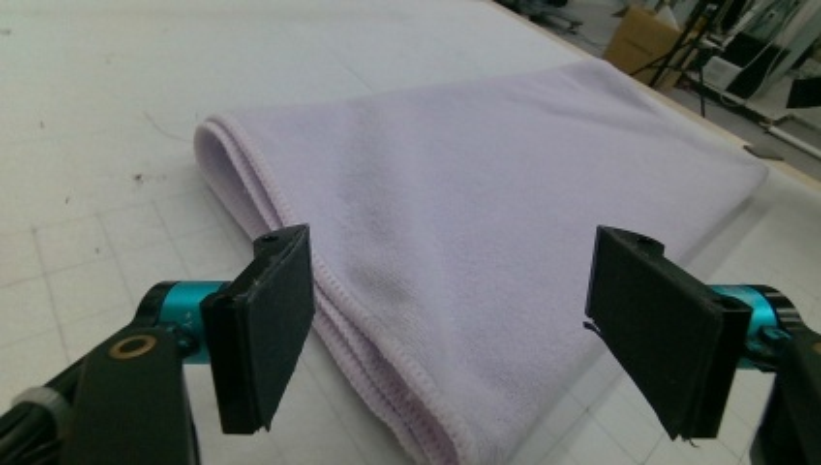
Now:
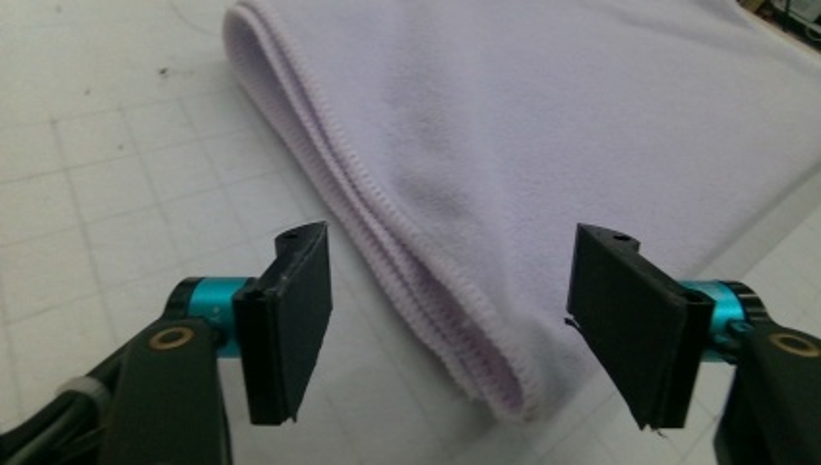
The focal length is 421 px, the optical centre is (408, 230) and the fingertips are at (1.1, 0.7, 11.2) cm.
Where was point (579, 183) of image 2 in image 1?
[515, 256]
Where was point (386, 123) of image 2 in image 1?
[340, 216]
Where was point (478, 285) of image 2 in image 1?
[419, 361]
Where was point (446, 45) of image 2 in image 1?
[394, 141]
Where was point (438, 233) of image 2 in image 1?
[385, 316]
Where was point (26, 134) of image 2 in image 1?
[7, 244]
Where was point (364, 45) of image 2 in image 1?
[322, 145]
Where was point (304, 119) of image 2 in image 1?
[267, 218]
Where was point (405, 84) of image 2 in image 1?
[356, 180]
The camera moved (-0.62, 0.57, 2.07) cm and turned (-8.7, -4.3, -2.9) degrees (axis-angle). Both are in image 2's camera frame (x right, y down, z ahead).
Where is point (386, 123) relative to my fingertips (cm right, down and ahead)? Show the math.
In image 1: (340, 216)
Lens distortion: small
Corrected for the turn = (340, 216) rotated by (8.7, 4.3, 2.9) degrees = (374, 149)
Parallax in y = 149 - 123 = 26 px
Pixels from centre = 149 - 230 = -81 px
Depth = (focal length * move down - pixels from centre * move ahead) / parallax = (421 * 0.57 - (-81) * 2.07) / 26 = (239.97 - (-167.67)) / 26 = 407.64 / 26 = 15.7 cm
Right of the camera = (x - centre x) * depth / focal length = (386 - 408) * 15.7 / 421 = -0.8 cm
Down from the camera = (y - centre y) * depth / focal length = (123 - 230) * 15.7 / 421 = -4.0 cm
Offset = (right, down, depth) - fingertips = (-0.8, -4.0, 15.7) - (1.1, 0.7, 11.2) = (-1.9, -4.7, 4.5) cm
Would the fingertips close on that exact spot? no
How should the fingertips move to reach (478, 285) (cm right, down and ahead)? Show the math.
In image 1: (419, 361)
Lens distortion: small
Corrected for the turn = (419, 361) rotated by (8.7, 4.3, 2.9) degrees = (445, 295)
Parallax in x = 445 - 478 = -33 px
Pixels from centre = 445 - 408 = 37 px
Depth = (focal length * move right - pixels from centre * move ahead) / parallax = (421 * (-0.62) - 37 * 2.07) / (-33) = (-261.02 - 76.59) / (-33) = -337.61 / (-33) = 10.2 cm
Right of the camera = (x - centre x) * depth / focal length = (478 - 408) * 10.2 / 421 = 1.7 cm
Down from the camera = (y - centre y) * depth / focal length = (285 - 230) * 10.2 / 421 = 1.3 cm
Offset = (right, down, depth) - fingertips = (1.7, 1.3, 10.2) - (1.1, 0.7, 11.2) = (0.6, 0.6, -1.0) cm
Would the fingertips close on that exact spot? yes
